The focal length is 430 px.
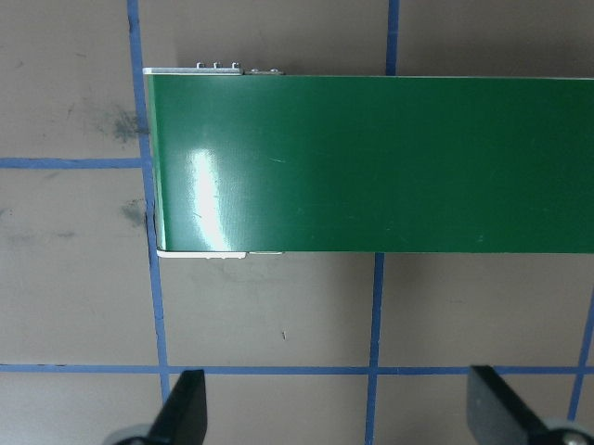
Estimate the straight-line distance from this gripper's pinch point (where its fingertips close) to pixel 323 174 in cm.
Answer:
23.0

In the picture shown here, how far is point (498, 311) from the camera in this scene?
0.476 metres

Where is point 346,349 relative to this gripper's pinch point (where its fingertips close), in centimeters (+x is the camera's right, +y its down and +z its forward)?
(4.0, 8.6, 32.7)

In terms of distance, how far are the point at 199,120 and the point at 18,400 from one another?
41.4 centimetres

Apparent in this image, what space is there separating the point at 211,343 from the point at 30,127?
0.293 metres

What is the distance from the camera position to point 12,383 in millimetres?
499

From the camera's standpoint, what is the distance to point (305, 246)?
382 millimetres

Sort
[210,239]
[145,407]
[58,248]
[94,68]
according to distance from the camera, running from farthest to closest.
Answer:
1. [145,407]
2. [58,248]
3. [94,68]
4. [210,239]

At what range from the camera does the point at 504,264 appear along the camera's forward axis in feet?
1.515

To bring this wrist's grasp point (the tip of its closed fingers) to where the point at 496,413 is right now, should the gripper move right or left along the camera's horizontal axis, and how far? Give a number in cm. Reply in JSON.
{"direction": "right", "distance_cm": 4.4}

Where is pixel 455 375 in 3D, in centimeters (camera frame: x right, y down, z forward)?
(17.8, 17.9, 49.6)

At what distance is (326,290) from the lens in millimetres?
469

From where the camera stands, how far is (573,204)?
37.5 cm

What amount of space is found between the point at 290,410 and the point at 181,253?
25.0 centimetres

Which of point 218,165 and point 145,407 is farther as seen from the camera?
point 145,407

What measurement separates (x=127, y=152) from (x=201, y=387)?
34.8 centimetres

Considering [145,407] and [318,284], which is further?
[145,407]

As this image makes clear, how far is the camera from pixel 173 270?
46.4 cm

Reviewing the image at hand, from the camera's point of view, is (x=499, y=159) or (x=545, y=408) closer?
(x=499, y=159)

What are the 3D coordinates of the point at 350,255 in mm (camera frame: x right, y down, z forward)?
(53, 36, 459)

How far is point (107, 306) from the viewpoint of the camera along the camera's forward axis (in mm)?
474

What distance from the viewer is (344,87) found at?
0.351 m

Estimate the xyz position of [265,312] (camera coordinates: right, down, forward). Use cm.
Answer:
(-3.9, 10.1, 47.6)

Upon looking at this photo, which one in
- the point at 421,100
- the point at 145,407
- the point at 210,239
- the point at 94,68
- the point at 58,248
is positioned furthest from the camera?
the point at 145,407

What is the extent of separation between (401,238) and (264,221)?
0.122 metres

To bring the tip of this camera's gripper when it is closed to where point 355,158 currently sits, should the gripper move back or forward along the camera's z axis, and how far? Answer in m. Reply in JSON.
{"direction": "forward", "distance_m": 0.204}

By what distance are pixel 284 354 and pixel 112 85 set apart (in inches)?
13.22
